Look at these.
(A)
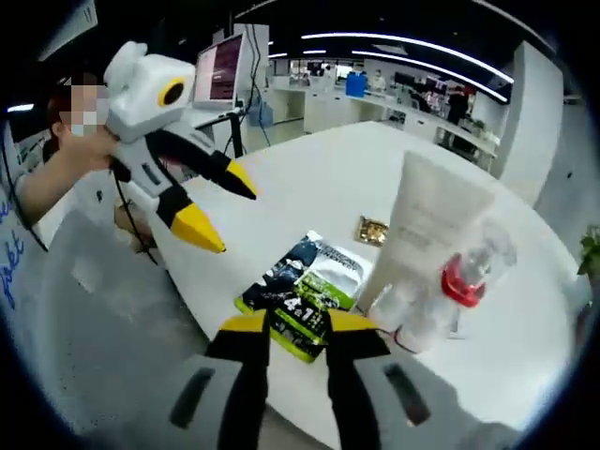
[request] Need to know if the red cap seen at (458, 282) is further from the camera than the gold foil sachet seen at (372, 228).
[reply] no
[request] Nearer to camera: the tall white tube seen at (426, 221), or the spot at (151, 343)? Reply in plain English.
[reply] The tall white tube seen at (426, 221) is closest.
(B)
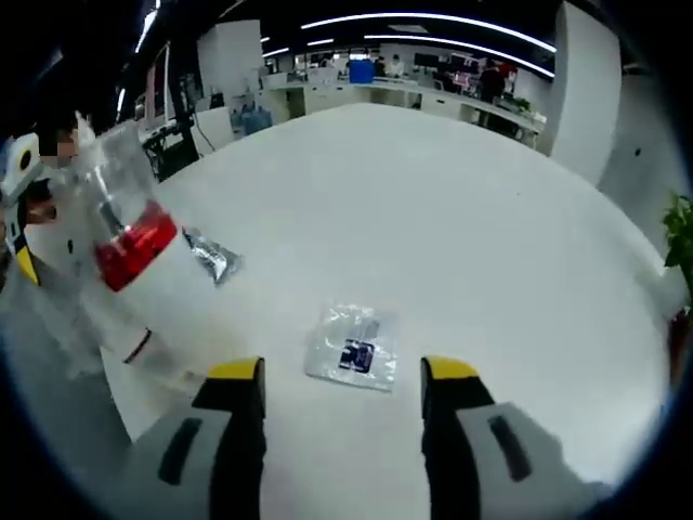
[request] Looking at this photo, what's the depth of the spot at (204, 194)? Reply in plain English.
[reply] About 12.8 in.
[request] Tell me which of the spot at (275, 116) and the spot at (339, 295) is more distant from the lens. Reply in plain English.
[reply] The spot at (275, 116) is the more distant one.
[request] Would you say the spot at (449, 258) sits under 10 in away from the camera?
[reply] yes
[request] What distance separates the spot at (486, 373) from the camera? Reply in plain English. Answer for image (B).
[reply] Looks like 5.1 in.
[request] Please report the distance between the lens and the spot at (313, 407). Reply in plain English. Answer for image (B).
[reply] 4.9 in.
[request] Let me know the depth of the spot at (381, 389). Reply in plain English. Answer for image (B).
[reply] 5.2 in.
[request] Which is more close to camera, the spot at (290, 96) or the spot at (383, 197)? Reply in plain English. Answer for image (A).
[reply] The closer one is the spot at (383, 197).
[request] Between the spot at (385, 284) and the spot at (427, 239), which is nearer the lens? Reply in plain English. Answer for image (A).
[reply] The spot at (427, 239) is in front.
